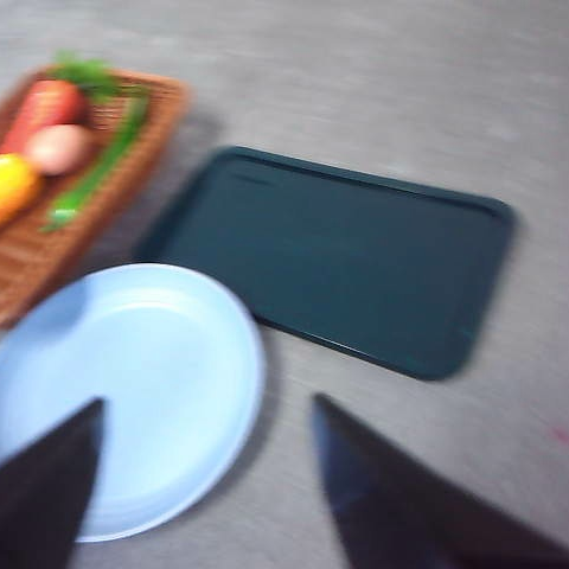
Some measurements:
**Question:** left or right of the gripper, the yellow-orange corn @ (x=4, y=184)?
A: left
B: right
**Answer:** A: left

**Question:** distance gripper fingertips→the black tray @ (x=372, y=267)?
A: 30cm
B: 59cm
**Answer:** A: 30cm

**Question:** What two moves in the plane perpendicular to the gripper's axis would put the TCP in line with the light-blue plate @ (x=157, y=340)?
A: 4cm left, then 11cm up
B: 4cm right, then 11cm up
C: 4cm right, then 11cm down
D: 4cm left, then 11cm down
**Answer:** D: 4cm left, then 11cm down

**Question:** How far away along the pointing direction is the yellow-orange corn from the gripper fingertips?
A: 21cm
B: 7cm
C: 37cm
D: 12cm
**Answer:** C: 37cm

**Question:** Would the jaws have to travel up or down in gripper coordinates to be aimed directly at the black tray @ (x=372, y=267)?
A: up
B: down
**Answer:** B: down

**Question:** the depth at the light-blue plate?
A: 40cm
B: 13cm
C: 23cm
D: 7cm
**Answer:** A: 40cm

